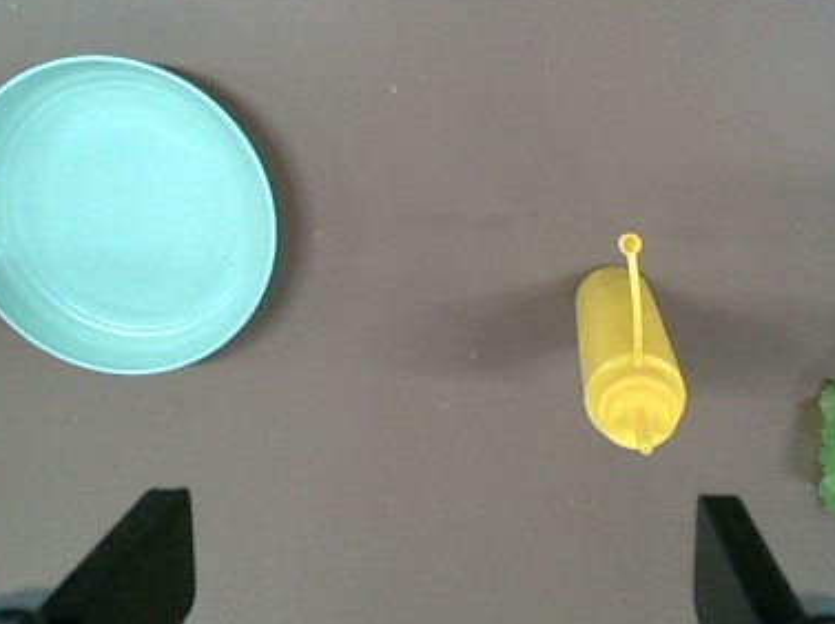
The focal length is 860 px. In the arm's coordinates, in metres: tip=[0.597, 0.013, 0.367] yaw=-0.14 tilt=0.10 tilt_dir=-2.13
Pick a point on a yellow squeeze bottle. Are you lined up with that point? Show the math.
Yellow squeeze bottle: at (632, 386)
Going straight down, the gripper lands at: (508, 178)
Offset right in the image ≈ 0.060 m
Offset up in the image ≈ -0.070 m
Image right, in the arm's axes = (cos(yaw), sin(yaw)) = (cos(-0.14), sin(-0.14)) = (0.990, -0.140)
Image up, in the arm's axes = (-sin(yaw), cos(yaw)) = (0.140, 0.990)
Move = offset right * image right + offset up * image up = 0.060 * (0.990, -0.140) + (-0.070) * (0.140, 0.990) = (0.050, -0.078) m
Target = tip + move = (0.597, 0.013) + (0.050, -0.078) = (0.647, -0.065) m
Length of the move = sqrt(0.050^2 + (-0.078)^2) = 0.093 m
Lined up (within 0.02 m)? 0.093 >= 0.02, so no
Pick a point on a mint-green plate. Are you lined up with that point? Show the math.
Mint-green plate: at (111, 198)
Going straight down, the gripper lands at: (508, 178)
Offset right in the image ≈ -0.247 m
Offset up in the image ≈ -0.012 m
Image right, in the arm's axes = (cos(yaw), sin(yaw)) = (cos(-0.14), sin(-0.14)) = (0.990, -0.140)
Image up, in the arm's axes = (-sin(yaw), cos(yaw)) = (0.140, 0.990)
Move = offset right * image right + offset up * image up = -0.247 * (0.990, -0.140) + (-0.012) * (0.140, 0.990) = (-0.246, 0.023) m
Target = tip + move = (0.597, 0.013) + (-0.246, 0.023) = (0.351, 0.036) m
Length of the move = sqrt((-0.246)^2 + 0.023^2) = 0.247 m
Lined up (within 0.02 m)? 0.247 >= 0.02, so no
